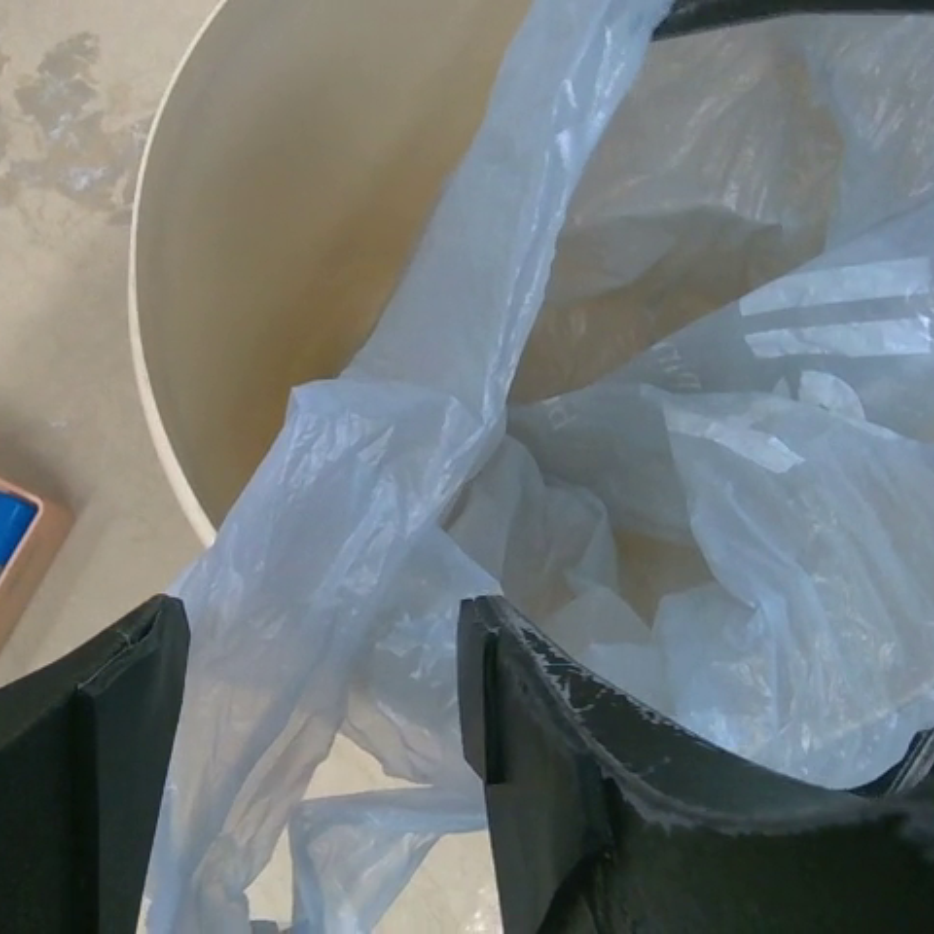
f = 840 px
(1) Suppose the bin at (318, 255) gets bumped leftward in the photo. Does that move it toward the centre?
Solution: no
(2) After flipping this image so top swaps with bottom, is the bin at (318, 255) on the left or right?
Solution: left
